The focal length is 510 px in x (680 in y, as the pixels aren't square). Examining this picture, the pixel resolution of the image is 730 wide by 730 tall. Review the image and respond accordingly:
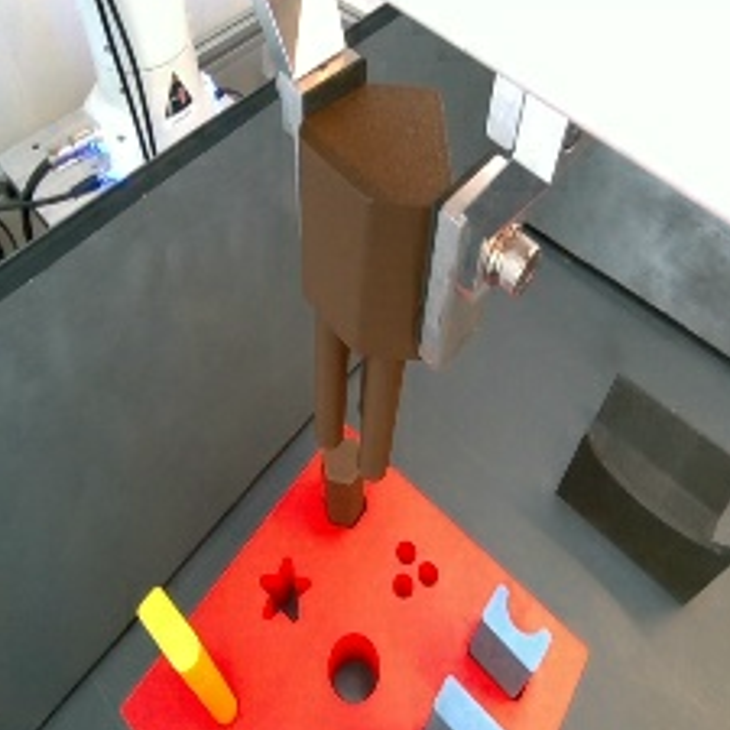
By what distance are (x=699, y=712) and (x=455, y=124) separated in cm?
49.2

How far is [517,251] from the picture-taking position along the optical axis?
0.107 meters

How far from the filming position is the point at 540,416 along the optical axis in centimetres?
51.0

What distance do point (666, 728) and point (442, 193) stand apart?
407 millimetres

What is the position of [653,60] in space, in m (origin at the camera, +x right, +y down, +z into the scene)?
(0.036, -0.029, 0.065)

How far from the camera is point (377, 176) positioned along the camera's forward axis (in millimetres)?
118

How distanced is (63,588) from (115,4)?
39.8cm

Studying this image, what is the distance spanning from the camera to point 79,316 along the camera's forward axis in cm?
38.1

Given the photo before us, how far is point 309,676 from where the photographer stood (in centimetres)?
34.3

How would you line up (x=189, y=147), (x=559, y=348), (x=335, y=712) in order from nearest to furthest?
(x=335, y=712) → (x=189, y=147) → (x=559, y=348)

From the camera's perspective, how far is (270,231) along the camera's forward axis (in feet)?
1.552

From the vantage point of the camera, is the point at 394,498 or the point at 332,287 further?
the point at 394,498

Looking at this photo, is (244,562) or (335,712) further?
(244,562)

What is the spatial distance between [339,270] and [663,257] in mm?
554

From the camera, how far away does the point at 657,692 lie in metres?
0.390

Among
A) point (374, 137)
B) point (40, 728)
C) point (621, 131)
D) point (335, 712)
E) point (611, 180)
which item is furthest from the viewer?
point (611, 180)

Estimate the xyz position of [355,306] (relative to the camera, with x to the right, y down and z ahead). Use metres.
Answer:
(-0.003, -0.011, 0.131)

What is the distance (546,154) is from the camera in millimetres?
95

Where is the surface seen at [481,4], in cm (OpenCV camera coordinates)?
(1.8, -4.2, 7.9)

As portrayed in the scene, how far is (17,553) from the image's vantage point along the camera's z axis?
0.356 meters

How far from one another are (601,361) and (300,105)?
497mm

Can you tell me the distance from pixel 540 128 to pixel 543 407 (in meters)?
0.450

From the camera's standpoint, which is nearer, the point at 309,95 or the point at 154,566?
the point at 309,95
